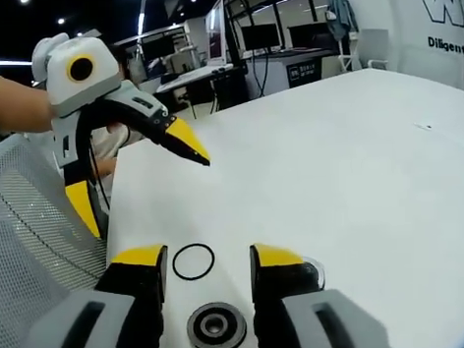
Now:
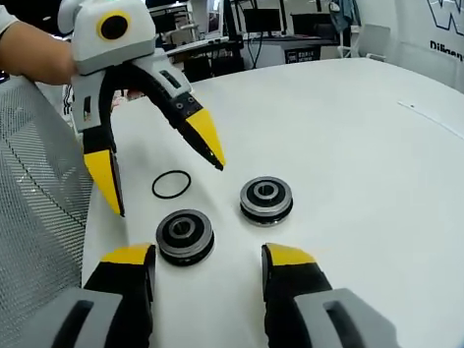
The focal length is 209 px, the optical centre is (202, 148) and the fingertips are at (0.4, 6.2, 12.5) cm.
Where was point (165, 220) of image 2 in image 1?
[196, 315]
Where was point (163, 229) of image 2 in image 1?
[195, 322]
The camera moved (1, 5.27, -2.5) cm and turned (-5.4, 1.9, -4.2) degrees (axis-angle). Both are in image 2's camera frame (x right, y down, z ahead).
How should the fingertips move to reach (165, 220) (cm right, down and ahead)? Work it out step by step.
Same point in image 1: (196, 315)
Lens distortion: too large to triangulate
Estimated depth: about 15.2 cm
Right of the camera: about -2.8 cm
Down from the camera: about 5.6 cm
Offset = (right, down, depth) - fingertips = (-2.8, 5.6, 15.2) - (0.4, 6.2, 12.5) = (-3.2, -0.6, 2.7) cm
Would closing now pinch that exact spot? no
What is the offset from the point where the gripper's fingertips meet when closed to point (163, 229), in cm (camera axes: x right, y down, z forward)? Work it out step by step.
Same point in image 1: (195, 322)
Lens distortion: too large to triangulate
Estimated depth: about 14.3 cm
Right of the camera: about -2.8 cm
Down from the camera: about 5.9 cm
Offset = (right, down, depth) - fingertips = (-2.8, 5.9, 14.3) - (0.4, 6.2, 12.5) = (-3.2, -0.3, 1.8) cm
Would closing now pinch that exact spot? no
